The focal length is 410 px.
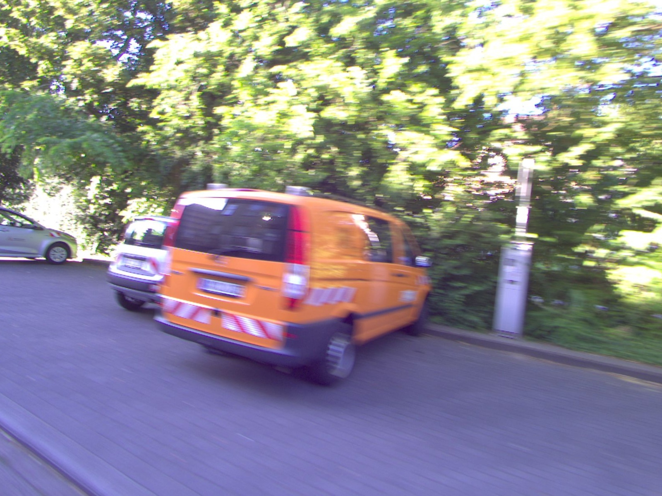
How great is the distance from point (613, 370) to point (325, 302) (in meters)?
4.80

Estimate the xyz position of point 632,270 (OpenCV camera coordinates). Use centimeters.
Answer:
(539, 39, 733)

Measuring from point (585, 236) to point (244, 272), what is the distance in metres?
8.08

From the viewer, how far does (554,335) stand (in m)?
7.31

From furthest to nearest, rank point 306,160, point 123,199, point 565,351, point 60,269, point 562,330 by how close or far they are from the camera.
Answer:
point 123,199 > point 60,269 > point 306,160 > point 562,330 > point 565,351

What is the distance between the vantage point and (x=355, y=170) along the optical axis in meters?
7.97

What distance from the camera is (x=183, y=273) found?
4109 mm

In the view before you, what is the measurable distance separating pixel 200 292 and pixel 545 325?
630 centimetres

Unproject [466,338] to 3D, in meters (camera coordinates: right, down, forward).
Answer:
(2.34, 1.50, 7.01)

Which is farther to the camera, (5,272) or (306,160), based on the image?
(5,272)

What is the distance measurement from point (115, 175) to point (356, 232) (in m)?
8.19

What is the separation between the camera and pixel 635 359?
6.43 m

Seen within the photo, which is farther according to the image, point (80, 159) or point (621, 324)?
point (80, 159)

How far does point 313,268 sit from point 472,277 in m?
5.57

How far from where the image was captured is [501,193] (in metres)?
10.5

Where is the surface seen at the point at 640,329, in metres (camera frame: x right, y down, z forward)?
(5.50, 1.40, 7.25)

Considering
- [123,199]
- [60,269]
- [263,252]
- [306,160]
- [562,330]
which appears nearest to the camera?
[263,252]

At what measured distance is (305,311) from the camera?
3572mm

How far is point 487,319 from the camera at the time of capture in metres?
8.23

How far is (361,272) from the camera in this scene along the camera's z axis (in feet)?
14.8

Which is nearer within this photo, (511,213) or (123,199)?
(511,213)

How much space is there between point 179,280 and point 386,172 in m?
5.35

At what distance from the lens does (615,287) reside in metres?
8.78
